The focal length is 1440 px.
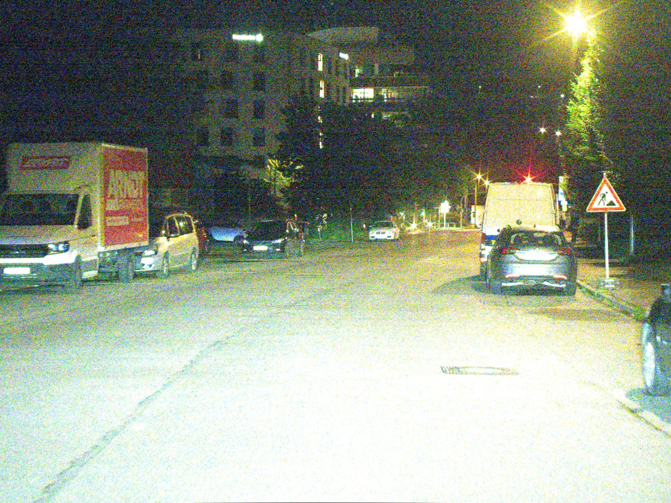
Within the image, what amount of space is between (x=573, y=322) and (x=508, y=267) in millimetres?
8039

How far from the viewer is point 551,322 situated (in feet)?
74.1

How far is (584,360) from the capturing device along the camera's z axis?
16.4 m

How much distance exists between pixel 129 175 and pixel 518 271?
30.0 ft

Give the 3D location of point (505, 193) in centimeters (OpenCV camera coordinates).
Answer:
(428, -145, 3626)

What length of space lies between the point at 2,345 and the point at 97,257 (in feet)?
42.0

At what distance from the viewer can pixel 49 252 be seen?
29.1m

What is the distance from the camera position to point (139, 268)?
112 ft

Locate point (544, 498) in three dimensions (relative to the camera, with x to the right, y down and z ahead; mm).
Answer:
(1184, 1394, 8188)

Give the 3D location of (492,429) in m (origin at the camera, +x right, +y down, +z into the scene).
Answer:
(1.20, 1.35, 11.02)

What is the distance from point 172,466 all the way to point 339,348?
8.31 metres

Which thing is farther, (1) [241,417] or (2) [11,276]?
(2) [11,276]

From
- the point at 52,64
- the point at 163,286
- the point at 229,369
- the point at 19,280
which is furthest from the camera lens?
the point at 52,64

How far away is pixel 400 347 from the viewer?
17572 millimetres

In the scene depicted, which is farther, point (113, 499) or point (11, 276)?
point (11, 276)

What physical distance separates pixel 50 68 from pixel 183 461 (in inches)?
1309

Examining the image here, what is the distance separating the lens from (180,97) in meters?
43.5

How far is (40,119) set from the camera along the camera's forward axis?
3785cm

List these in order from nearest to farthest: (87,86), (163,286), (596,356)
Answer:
(596,356), (163,286), (87,86)

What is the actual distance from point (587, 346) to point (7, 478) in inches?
426

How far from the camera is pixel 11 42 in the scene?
37.9m

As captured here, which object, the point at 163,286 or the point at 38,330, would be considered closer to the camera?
the point at 38,330

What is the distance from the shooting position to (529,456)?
31.7 feet
